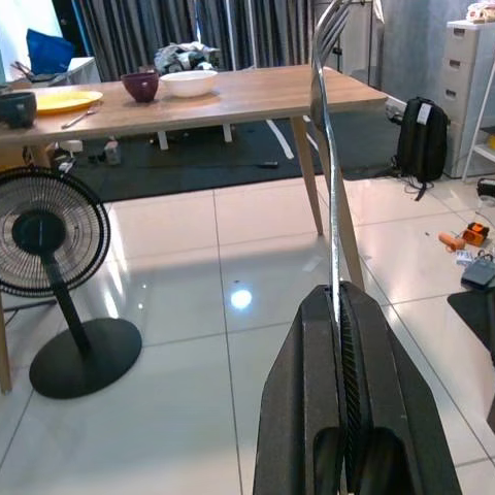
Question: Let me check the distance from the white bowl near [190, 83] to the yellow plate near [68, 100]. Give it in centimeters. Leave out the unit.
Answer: 30.5

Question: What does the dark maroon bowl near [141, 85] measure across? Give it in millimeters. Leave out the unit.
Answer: 74

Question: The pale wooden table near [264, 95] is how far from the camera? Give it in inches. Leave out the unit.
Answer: 39.1

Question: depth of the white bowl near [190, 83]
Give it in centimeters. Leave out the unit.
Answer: 100.2

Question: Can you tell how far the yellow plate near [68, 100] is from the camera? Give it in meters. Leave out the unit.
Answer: 1.017

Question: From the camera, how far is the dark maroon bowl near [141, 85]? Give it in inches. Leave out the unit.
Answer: 38.9

